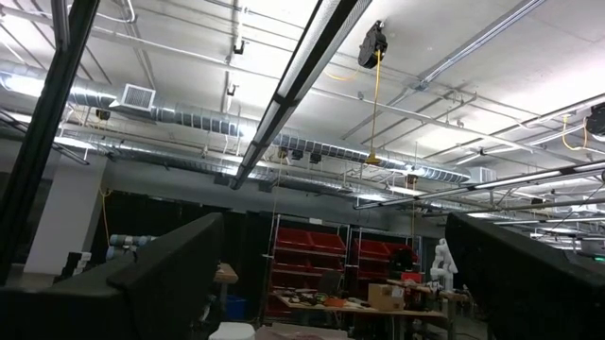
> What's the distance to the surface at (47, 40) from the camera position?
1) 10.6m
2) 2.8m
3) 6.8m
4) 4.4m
2)
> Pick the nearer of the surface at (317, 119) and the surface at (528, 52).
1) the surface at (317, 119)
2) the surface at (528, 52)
2)
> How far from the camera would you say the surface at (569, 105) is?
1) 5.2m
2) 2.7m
2)
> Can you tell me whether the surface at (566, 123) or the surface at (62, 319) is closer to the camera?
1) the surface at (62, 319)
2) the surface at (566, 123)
1)
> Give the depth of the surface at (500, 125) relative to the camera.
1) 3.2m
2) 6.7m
1)
